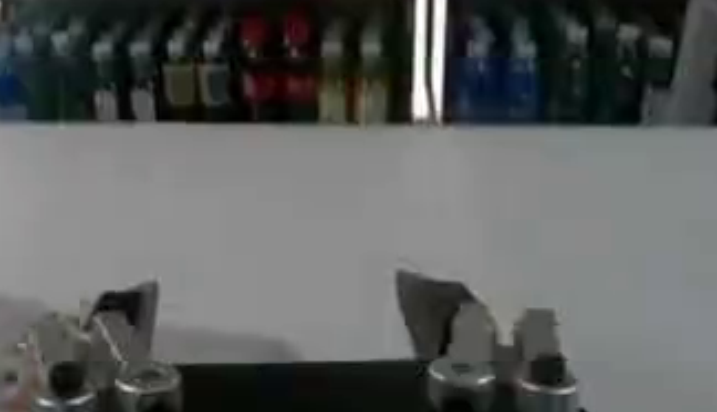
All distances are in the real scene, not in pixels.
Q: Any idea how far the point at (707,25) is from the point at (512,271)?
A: My estimate is 81.3 cm.
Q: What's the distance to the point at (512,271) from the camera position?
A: Approximately 41.1 cm.
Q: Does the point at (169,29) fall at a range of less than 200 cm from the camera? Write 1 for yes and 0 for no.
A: 1
